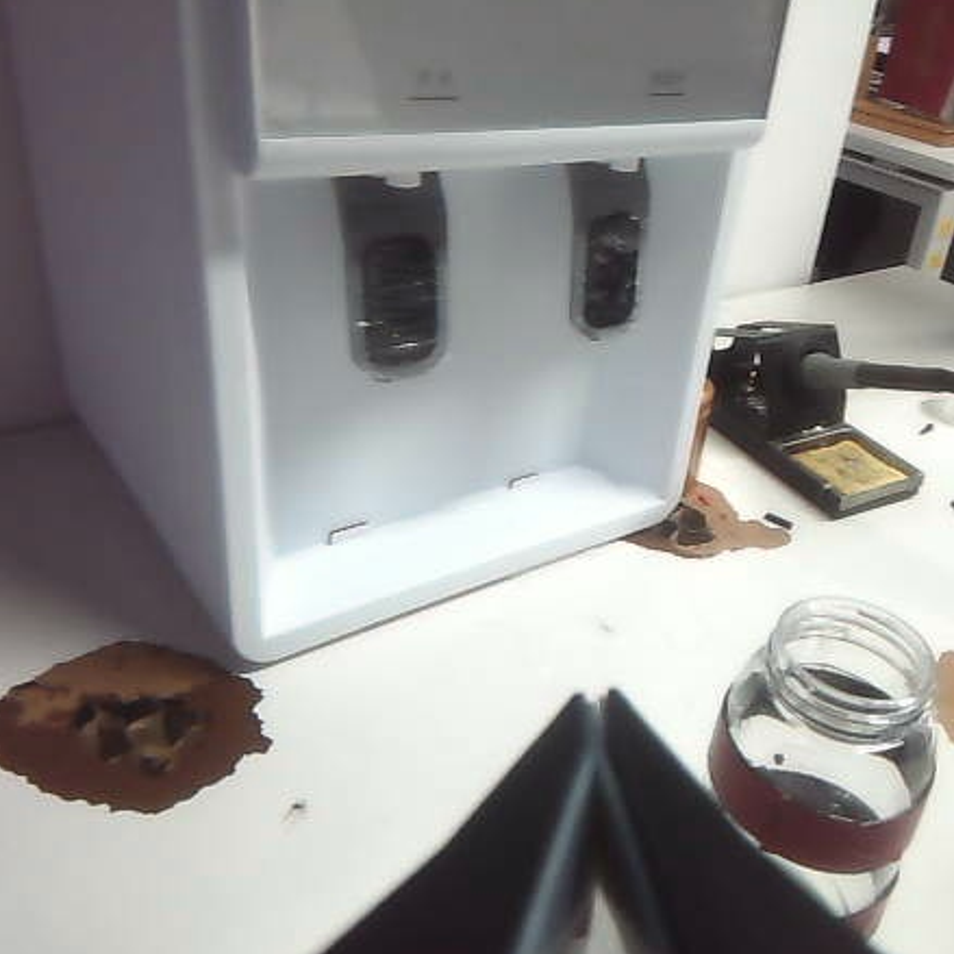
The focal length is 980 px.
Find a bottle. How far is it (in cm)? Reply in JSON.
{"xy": [822, 752], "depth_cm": 27.1}
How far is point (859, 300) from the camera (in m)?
0.909
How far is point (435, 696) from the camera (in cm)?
42.1
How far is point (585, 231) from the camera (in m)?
0.416
